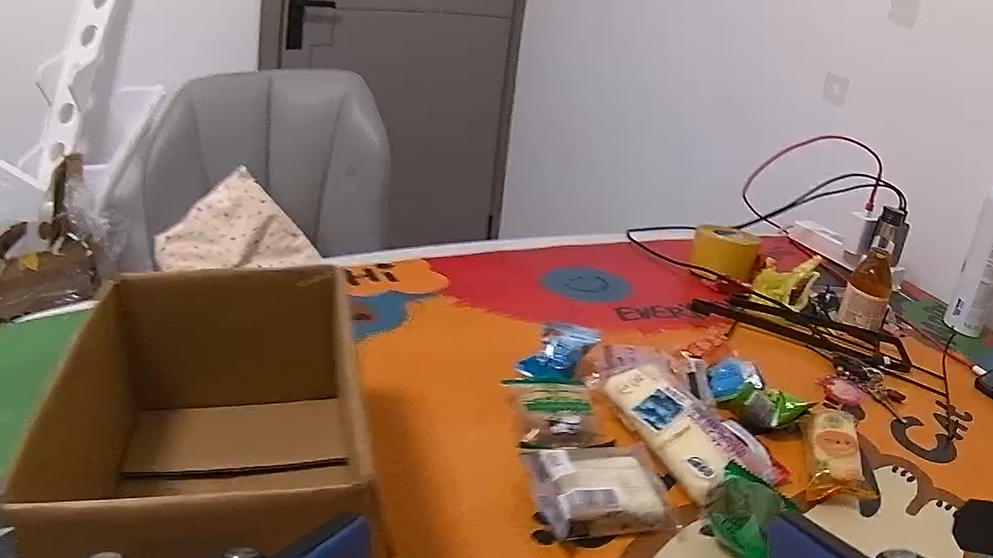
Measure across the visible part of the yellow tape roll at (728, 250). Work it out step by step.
Actual span: about 7.7 cm
Opposite edges: (693, 242), (756, 259)
Span in the image = sqrt((756 - 693)^2 + (259 - 242)^2) = 65 px
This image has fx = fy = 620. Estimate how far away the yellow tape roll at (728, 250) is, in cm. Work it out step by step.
Depth = focal length * actual span / span in the image = 620 * 7.7 / 65 = 73.4 cm
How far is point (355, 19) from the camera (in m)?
1.658
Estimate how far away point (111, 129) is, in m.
1.384
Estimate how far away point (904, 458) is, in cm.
44.5
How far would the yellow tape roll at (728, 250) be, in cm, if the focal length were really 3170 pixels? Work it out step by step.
Depth = focal length * actual span / span in the image = 3170 * 7.7 / 65 = 375.5 cm
